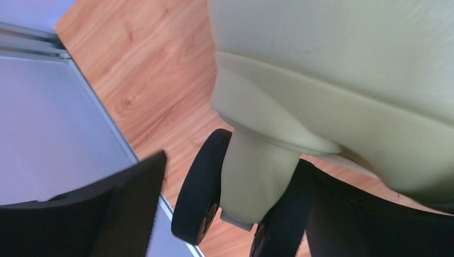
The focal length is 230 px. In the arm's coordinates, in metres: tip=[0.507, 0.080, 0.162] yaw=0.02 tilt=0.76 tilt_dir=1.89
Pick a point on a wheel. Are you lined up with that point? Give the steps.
Wheel: pixel (201, 187)
Spot straight below the gripper: (229, 159)
Offset right in the image ≈ 0.005 m (measured in the arm's xy plane; from this camera angle, the point appears left of the landing spot)
Offset up in the image ≈ 0.004 m
Image right, in the arm's axes = (cos(yaw), sin(yaw)) = (cos(0.02), sin(0.02)) = (1.000, 0.020)
Image up, in the arm's axes = (-sin(yaw), cos(yaw)) = (-0.020, 1.000)
Move = offset right × image right + offset up × image up = 0.005 × (1.000, 0.020) + 0.004 × (-0.020, 1.000) = (0.005, 0.004) m
Target = tip + move = (0.507, 0.080) + (0.005, 0.004) = (0.512, 0.084) m
Length of the move = √(0.005² + 0.004²) = 0.006 m
Lined up (within 0.02 m)? 0.006 < 0.02, so yes
